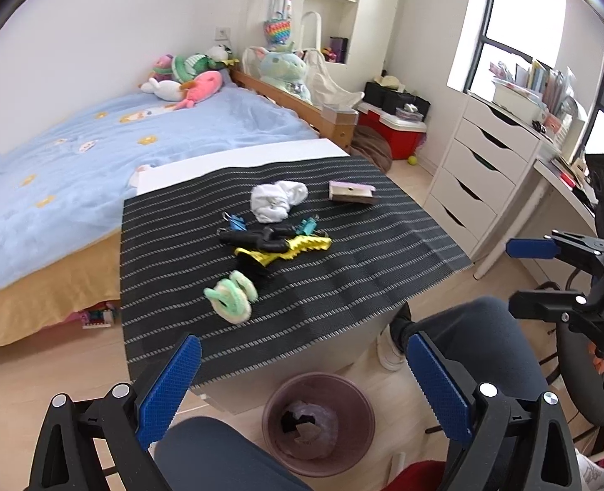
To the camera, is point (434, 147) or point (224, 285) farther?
point (434, 147)

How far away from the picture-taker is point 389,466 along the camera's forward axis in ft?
1.511

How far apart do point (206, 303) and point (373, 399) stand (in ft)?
1.979

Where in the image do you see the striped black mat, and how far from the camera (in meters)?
(364,267), 0.278 meters

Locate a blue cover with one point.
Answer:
[72, 171]

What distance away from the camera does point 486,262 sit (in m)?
0.914

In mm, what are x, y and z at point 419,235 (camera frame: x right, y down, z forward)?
(163, -17, 330)

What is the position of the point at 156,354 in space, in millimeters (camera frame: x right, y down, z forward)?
(-128, 92, 183)

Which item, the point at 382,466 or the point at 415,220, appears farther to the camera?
the point at 382,466

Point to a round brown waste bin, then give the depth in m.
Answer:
(266, 417), 0.379 m

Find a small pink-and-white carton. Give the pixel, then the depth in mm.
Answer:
(352, 191), 356 mm

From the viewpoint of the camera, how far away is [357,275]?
0.881 feet

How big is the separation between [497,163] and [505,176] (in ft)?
0.184

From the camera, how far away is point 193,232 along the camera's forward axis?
28.8 cm

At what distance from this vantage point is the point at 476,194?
838 millimetres

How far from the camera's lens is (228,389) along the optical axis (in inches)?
13.70

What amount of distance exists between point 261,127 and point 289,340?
25.31 inches

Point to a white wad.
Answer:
[278,200]

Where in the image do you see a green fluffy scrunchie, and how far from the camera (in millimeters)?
(232, 296), 202 millimeters

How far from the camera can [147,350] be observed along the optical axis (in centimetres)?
18.4

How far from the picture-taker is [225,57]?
3.503ft

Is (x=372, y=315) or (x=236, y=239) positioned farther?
(x=236, y=239)

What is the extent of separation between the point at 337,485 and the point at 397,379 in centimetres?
35.8
